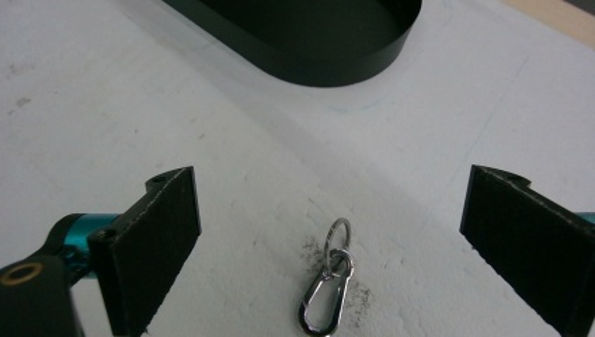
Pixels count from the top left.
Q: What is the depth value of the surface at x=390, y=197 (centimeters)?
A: Approximately 19.5 cm.
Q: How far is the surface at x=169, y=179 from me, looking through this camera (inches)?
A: Somewhere near 3.4 in.
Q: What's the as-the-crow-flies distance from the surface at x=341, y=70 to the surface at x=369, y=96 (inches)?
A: Looks like 1.2 in.
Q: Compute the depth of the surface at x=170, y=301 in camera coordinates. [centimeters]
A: Its depth is about 16.3 cm.
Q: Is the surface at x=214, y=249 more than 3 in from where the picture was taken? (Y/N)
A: Y.
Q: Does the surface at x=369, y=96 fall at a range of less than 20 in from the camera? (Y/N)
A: Y.
